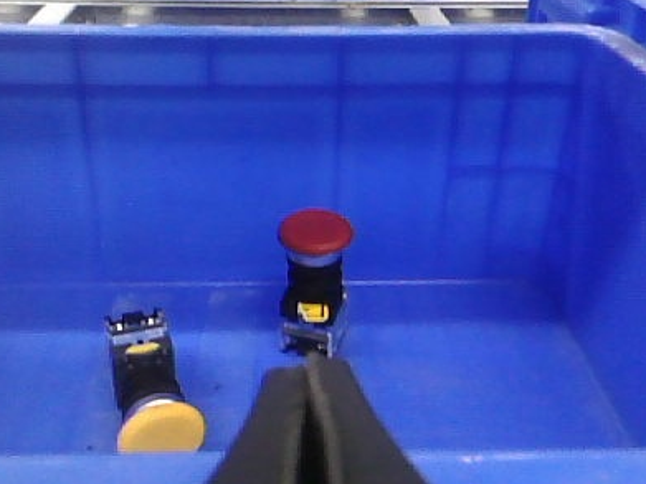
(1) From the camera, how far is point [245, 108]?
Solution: 42.5 cm
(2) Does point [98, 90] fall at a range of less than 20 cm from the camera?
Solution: No
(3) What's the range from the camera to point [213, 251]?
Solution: 46.8 cm
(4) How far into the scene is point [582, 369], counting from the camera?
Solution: 42.4 cm
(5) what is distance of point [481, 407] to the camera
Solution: 39.9 cm
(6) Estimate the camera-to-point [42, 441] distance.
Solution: 37.6 cm
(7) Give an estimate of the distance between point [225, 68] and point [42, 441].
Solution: 20.1 cm
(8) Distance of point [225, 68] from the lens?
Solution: 41.3 cm
